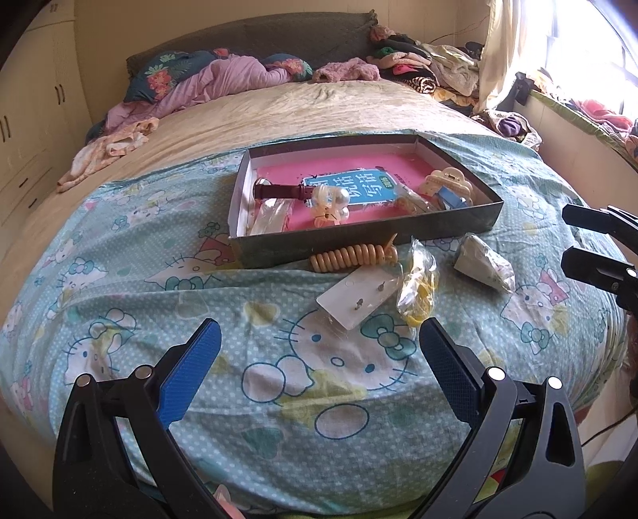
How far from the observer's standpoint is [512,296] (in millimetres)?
191

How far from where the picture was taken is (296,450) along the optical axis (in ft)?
0.405

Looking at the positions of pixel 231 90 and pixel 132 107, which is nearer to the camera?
pixel 132 107

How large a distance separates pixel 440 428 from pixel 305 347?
12.0cm

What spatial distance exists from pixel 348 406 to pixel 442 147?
0.488 metres

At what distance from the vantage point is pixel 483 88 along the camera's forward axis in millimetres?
1127

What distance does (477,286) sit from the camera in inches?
8.07

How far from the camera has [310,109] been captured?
64.5 centimetres

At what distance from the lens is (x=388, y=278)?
0.196 meters

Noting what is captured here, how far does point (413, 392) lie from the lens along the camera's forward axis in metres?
0.143

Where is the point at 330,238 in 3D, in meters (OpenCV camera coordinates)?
(0.010, -0.014, 0.209)

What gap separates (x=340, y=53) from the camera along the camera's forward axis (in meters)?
1.469

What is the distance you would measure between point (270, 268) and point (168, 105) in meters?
1.425

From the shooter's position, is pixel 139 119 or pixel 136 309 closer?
pixel 136 309

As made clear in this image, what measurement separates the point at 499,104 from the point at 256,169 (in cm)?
183.9

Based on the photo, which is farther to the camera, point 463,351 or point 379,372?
point 379,372

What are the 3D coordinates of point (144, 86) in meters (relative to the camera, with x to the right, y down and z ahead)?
(-0.908, -0.878, 0.803)
